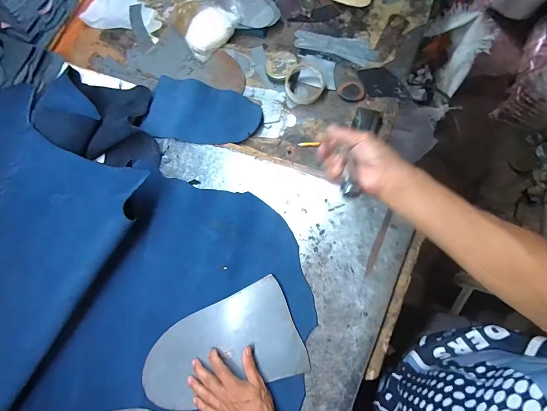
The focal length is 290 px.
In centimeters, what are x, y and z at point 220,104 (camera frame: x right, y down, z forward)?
(-12.6, -24.1, 68.4)

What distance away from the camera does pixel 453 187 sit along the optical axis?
1492 mm

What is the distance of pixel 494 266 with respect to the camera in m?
0.34

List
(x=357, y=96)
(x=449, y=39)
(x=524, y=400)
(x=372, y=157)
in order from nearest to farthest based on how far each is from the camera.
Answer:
1. (x=524, y=400)
2. (x=372, y=157)
3. (x=357, y=96)
4. (x=449, y=39)

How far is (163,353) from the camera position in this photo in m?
0.52

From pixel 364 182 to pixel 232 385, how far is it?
1.276 ft

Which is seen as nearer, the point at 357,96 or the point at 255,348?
the point at 255,348

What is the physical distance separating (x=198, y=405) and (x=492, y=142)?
165.1cm

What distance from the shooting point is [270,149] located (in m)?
0.64

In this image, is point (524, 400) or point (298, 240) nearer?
point (524, 400)

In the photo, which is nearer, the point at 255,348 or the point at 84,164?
the point at 255,348

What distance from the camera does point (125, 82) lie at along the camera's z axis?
0.70 metres

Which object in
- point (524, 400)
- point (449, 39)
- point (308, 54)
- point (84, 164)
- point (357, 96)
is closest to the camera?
point (524, 400)

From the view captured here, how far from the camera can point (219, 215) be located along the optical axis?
590 mm

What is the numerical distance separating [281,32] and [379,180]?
55.7 cm

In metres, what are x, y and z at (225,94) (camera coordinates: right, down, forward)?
(-0.116, -0.267, 0.690)

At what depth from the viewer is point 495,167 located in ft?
4.68

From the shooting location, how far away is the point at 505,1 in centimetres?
155.0

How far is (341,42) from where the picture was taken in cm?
69.4

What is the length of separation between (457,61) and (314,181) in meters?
0.62

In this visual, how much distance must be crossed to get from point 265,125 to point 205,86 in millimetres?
187

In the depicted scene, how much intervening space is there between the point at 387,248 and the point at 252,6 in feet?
2.11

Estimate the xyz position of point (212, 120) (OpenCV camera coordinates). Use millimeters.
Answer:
(-145, -200, 673)
